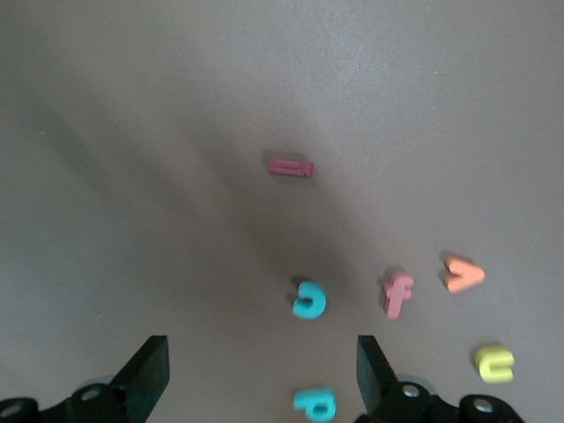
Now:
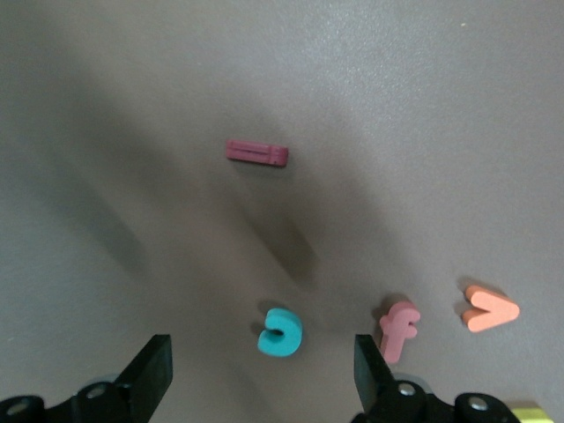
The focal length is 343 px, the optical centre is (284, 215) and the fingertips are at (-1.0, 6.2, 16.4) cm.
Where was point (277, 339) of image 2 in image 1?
[307, 305]
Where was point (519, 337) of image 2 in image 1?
[486, 294]
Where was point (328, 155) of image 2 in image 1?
[342, 167]
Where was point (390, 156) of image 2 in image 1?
[387, 166]
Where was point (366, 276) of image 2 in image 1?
[372, 254]
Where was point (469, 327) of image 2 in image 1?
[449, 288]
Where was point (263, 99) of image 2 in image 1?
[294, 128]
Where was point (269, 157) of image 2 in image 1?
[300, 170]
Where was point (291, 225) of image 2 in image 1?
[314, 220]
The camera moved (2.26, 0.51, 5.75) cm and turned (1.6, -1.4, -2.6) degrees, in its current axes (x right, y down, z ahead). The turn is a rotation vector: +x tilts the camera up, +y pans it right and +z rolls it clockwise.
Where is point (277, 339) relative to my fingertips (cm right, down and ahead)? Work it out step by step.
Same point in image 1: (307, 305)
Lens distortion: small
Without the rotation = (307, 305) rotated by (-1.6, 1.4, 2.6) degrees = (311, 317)
Parallax in x = 311 − 277 = 34 px
Pixels from centre = 311 − 284 = 27 px
Depth = (focal length × move right − pixels from centre × move ahead) / parallax = (343 × 2.26 − 27 × 5.75) / 34 = (775.18 − 155.25) / 34 = 619.93 / 34 = 18.2 cm
Right of the camera = (x − centre x) × depth / focal length = (277 − 284) × 18.2 / 343 = -0.4 cm
Down from the camera = (y − centre y) × depth / focal length = (339 − 215) × 18.2 / 343 = 6.6 cm
From the fingertips = (right, down, depth) − fingertips = (-0.4, 6.6, 18.2) − (-1.0, 6.2, 16.4) = (0.6, 0.4, 1.8) cm
Between the fingers? no
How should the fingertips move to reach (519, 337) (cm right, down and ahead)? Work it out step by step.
Same point in image 1: (486, 294)
Lens distortion: small
Without the rotation = (486, 294) rotated by (-1.6, 1.4, 2.6) degrees = (495, 315)
Parallax in x = 495 − 519 = -24 px
Pixels from centre = 495 − 284 = 211 px
Depth = (focal length × move right − pixels from centre × move ahead) / parallax = (343 × 2.26 − 211 × 5.75) / (-24) = (775.18 − 1213.25) / (-24) = -438.07 / (-24) = 18.3 cm
Right of the camera ≈ 12.7 cm
Down from the camera ≈ 6.6 cm
From the fingertips = (right, down, depth) − fingertips = (12.7, 6.6, 18.3) − (-1.0, 6.2, 16.4) = (13.7, 0.4, 1.9) cm
Between the fingers? no
